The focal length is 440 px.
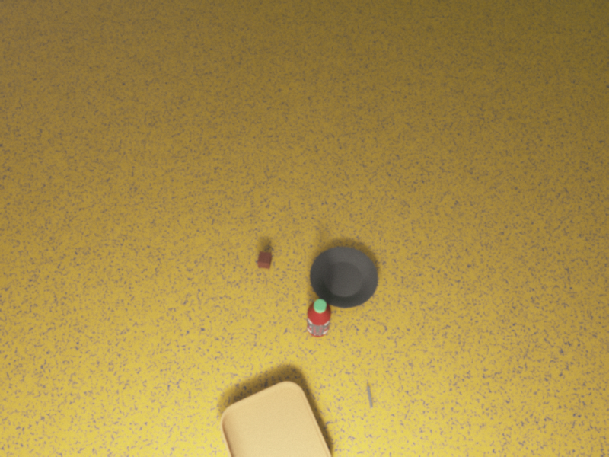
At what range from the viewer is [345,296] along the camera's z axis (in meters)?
1.277

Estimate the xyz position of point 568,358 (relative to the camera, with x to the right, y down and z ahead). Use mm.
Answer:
(711, 350, 1192)

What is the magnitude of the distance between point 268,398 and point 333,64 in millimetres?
1354

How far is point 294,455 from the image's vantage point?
105.4cm

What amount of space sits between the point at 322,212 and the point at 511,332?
653mm

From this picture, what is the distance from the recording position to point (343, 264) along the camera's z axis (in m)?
1.334

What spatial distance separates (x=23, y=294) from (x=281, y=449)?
0.850 meters

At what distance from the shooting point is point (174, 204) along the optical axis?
145.1 cm

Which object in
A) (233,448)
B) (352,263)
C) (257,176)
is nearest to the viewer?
(233,448)

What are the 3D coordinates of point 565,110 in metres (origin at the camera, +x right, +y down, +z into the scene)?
(1.016, -0.457, 1.719)

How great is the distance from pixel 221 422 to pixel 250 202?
68.3 cm

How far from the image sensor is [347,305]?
1.245 m

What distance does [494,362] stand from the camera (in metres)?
1.183

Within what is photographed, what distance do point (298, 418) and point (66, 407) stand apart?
58.2 cm

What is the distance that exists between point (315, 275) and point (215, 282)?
294 mm

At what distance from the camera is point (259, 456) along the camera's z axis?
1051 millimetres

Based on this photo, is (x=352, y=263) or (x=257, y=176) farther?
(x=257, y=176)

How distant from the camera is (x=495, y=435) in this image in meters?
1.086

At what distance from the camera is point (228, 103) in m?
1.717

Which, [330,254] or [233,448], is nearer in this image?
[233,448]

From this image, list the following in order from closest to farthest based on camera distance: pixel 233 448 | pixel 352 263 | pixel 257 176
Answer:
pixel 233 448, pixel 352 263, pixel 257 176

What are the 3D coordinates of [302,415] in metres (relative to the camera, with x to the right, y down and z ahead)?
(-0.005, 0.466, 1.102)

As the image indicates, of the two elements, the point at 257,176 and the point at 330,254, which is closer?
the point at 330,254
